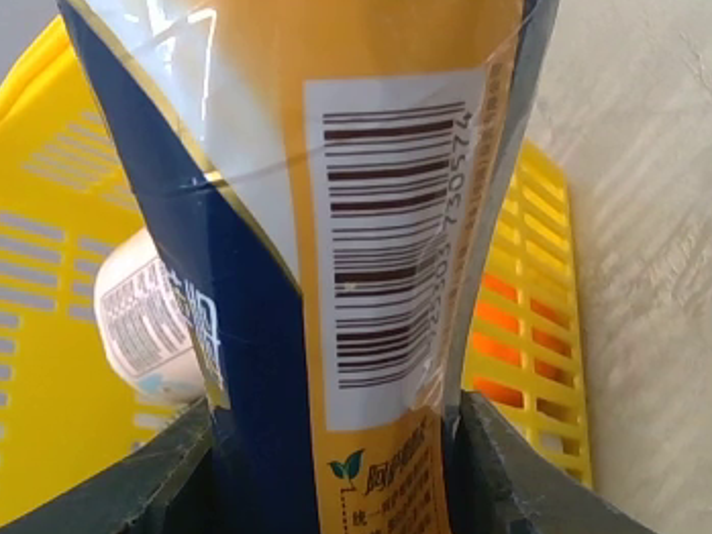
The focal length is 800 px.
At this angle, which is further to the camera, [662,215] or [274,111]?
[662,215]

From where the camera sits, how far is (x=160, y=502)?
0.294 feet

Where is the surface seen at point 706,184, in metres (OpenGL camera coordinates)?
(0.170, 0.040, -0.375)

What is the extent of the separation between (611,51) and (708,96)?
0.07m

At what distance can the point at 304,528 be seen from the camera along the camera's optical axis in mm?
93

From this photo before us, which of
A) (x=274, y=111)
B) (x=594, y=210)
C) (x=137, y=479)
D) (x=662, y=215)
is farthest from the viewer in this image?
(x=594, y=210)

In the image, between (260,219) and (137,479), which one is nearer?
(260,219)

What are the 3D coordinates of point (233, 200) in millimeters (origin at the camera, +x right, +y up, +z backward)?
(-11, 6, -75)

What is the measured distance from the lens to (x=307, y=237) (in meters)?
0.08

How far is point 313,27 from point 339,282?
0.080 feet

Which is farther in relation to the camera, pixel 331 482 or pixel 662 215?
pixel 662 215

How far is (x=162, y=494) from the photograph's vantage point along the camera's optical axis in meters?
0.09

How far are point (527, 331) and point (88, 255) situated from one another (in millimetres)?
289

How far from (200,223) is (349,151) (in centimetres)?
1.6

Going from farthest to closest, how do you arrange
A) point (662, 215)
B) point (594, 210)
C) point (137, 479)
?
1. point (594, 210)
2. point (662, 215)
3. point (137, 479)

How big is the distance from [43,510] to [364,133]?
0.06m

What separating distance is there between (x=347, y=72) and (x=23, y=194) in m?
0.46

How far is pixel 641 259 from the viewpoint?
0.39 metres

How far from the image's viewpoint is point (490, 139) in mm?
82

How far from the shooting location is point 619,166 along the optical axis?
1.360 feet

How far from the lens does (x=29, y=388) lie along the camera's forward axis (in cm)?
45.6

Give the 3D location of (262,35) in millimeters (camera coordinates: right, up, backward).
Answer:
(-8, 20, -68)

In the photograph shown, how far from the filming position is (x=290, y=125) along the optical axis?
0.232 feet
